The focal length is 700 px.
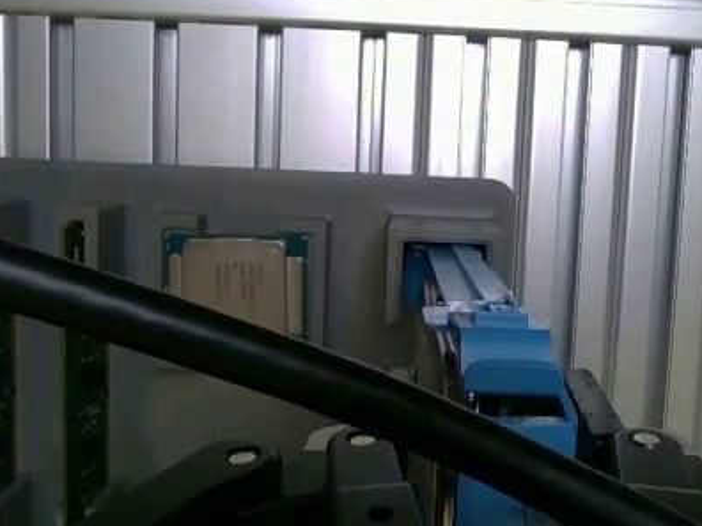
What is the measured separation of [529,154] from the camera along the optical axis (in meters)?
0.264

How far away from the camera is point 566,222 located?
0.267 m

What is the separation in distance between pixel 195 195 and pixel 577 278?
5.90 inches

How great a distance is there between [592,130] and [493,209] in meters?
0.051

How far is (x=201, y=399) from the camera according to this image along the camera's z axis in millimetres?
280

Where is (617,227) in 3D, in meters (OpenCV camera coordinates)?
(0.106, -0.014, 0.266)

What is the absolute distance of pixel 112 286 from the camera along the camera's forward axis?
0.077 metres

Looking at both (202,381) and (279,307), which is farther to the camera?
(202,381)

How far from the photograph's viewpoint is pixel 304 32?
0.865 ft

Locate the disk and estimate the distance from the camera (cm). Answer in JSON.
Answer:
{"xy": [500, 358], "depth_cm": 11.4}

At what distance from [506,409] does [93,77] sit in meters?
0.221

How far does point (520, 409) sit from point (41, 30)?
24.0 centimetres

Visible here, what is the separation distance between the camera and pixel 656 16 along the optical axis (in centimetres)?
25.2

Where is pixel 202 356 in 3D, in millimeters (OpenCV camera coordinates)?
(-16, 10, 78)

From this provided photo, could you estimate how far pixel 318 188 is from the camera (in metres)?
0.264

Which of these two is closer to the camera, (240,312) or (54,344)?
(240,312)

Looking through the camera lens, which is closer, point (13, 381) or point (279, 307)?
point (279, 307)

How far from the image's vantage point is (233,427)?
0.281 m
